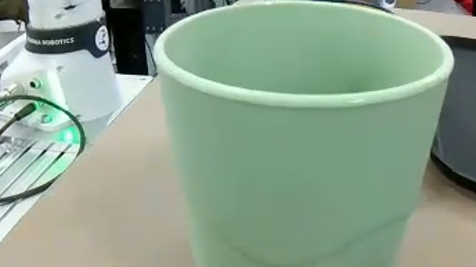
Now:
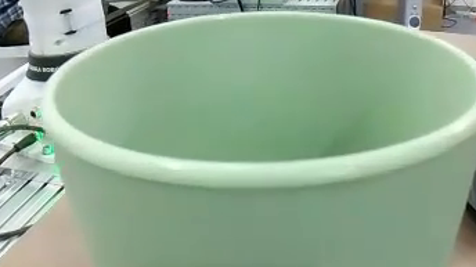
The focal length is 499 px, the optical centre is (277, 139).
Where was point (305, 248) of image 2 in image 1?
[341, 133]
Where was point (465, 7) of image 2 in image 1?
out of view
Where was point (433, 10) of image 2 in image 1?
out of view
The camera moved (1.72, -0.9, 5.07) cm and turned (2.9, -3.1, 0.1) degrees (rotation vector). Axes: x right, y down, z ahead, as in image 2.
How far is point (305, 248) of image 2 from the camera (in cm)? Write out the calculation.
Same point in image 1: (341, 133)
Lens distortion: small
With the camera's turn undone = (341, 133) rotated by (-2.9, 3.1, -0.1) degrees = (369, 158)
Parallax in y = 158 - 248 = -90 px
Pixels from centre = 158 - 139 = 19 px
Depth = (focal length * move down - pixels from centre * move ahead) / parallax = (499 * (-0.9) - 19 * 5.07) / (-90) = (-449.1 - 96.33) / (-90) = -545.43 / (-90) = 6.1 cm
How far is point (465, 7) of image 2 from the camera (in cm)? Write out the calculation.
Same point in image 1: out of view, so can't triangulate
Depth ≈ 422.0 cm
